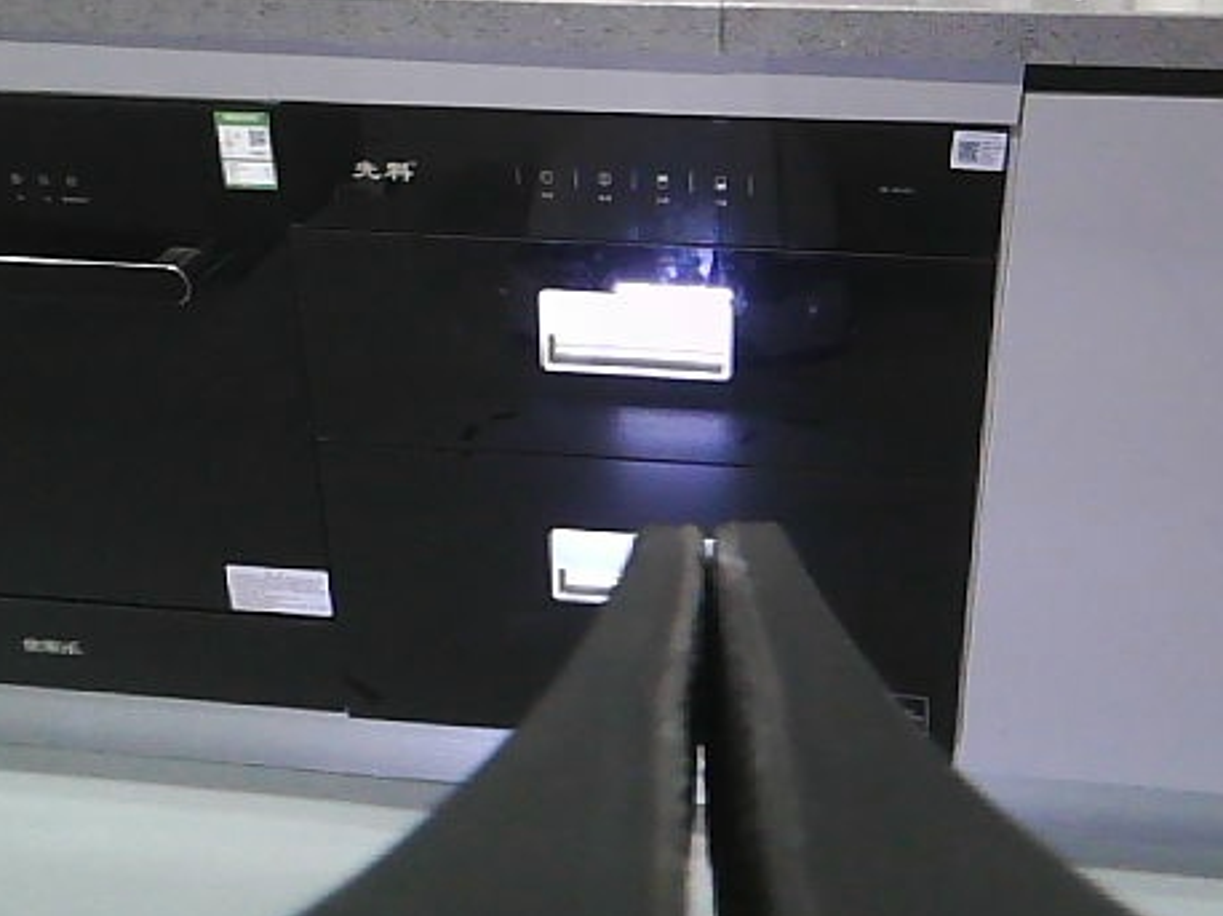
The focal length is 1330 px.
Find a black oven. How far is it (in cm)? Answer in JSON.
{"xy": [591, 327], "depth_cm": 111.9}
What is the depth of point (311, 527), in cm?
123.6
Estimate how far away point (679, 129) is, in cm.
103.9
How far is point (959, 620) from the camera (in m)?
1.20
